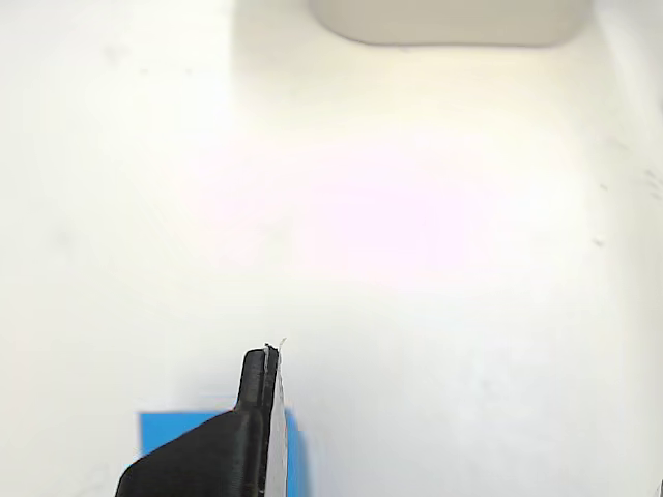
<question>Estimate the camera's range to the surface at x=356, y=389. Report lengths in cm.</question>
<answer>25.5</answer>
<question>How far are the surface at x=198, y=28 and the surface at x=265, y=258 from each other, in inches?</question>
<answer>5.3</answer>
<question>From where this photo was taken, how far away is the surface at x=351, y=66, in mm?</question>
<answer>321</answer>
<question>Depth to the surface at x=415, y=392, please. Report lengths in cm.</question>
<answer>25.4</answer>
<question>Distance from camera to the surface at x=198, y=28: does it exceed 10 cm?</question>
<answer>Yes.</answer>
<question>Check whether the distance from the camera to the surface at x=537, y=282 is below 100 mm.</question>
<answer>No.</answer>
